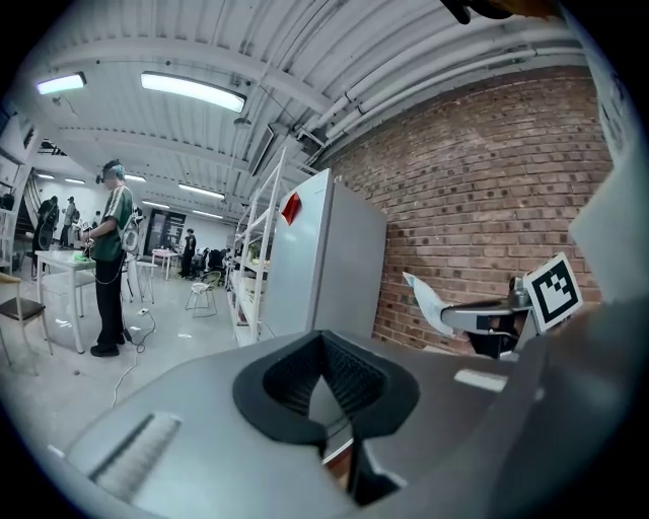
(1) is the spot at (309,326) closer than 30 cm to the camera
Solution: no
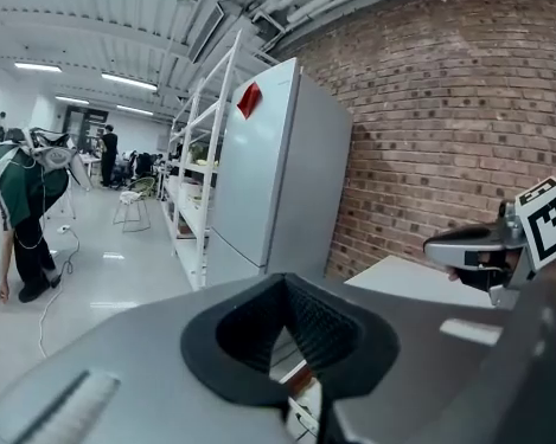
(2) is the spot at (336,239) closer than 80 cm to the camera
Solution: no
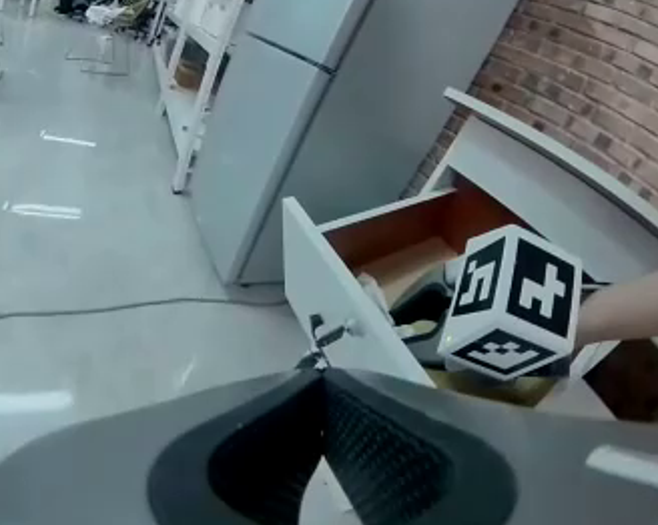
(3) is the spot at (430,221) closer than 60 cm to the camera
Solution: yes
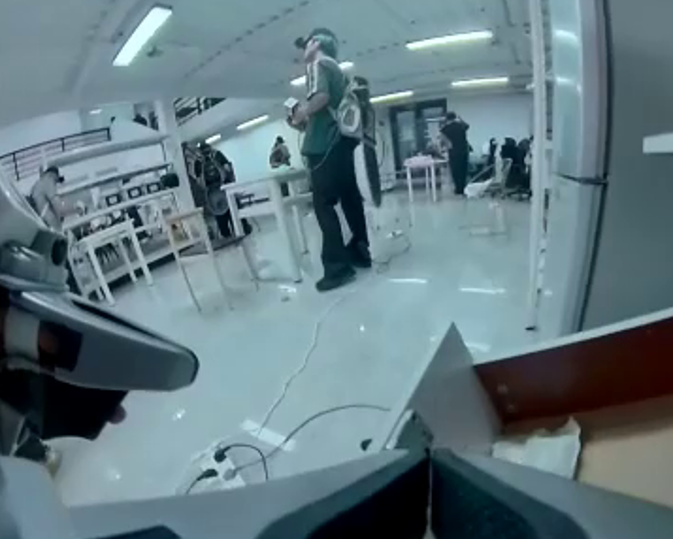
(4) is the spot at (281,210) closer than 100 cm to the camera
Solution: no
